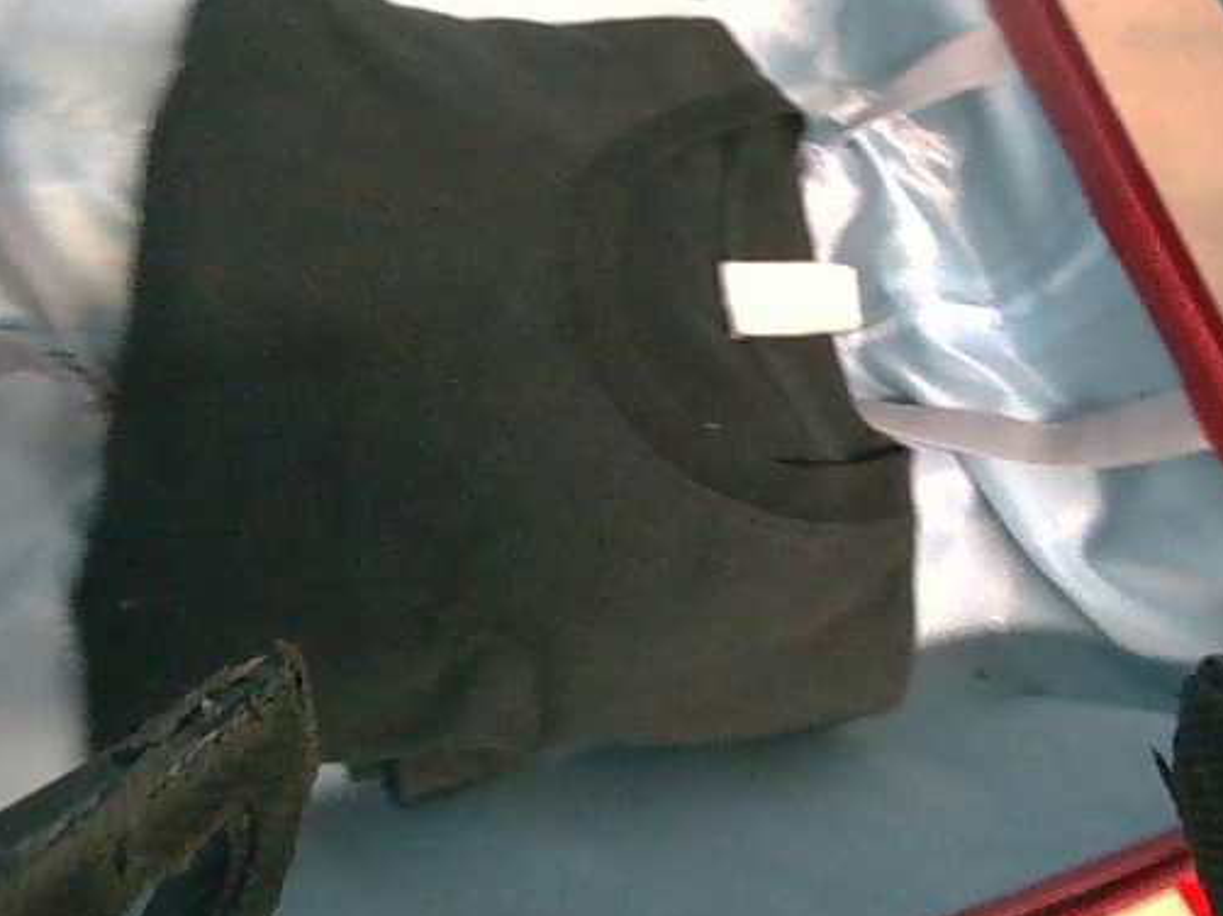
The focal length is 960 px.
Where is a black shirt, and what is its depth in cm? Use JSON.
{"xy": [488, 359], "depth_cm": 28.9}
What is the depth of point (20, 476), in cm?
24.4
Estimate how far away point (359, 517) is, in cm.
24.9
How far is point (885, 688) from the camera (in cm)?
29.7
